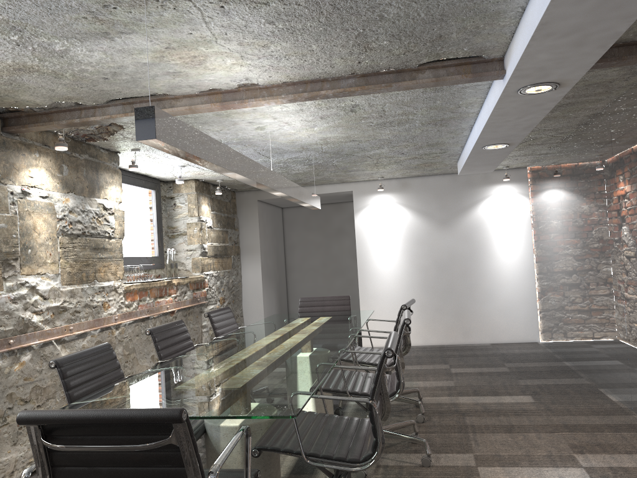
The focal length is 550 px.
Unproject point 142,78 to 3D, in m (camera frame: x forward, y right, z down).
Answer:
(2.77, -0.88, -0.81)

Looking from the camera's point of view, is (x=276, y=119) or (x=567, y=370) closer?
(x=276, y=119)

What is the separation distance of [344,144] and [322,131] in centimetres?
59

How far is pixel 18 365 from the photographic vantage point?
3263 millimetres

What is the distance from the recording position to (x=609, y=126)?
391cm

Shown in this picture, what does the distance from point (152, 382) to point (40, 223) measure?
5.69 ft

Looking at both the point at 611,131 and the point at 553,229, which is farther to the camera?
the point at 553,229

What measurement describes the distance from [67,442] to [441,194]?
6012 millimetres

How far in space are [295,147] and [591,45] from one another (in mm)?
2783

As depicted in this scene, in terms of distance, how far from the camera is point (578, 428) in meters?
3.55

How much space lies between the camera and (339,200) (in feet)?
27.4

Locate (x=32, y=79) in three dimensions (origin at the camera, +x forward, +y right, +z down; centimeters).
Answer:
(270, -140, -78)

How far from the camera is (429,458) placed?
10.1ft

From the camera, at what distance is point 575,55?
2.41 meters

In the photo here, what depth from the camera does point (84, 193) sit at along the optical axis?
4.02m

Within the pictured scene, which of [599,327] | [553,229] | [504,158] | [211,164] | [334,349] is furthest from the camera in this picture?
[553,229]

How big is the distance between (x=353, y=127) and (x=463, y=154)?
1693 mm

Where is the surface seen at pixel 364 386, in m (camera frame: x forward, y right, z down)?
(3.19, 0.27, 0.85)

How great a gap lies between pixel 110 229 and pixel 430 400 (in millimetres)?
2866

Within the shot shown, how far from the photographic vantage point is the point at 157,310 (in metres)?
4.93

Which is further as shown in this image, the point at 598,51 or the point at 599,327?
the point at 599,327

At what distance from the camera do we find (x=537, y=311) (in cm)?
675

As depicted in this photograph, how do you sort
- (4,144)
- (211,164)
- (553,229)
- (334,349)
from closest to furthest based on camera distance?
(211,164)
(334,349)
(4,144)
(553,229)
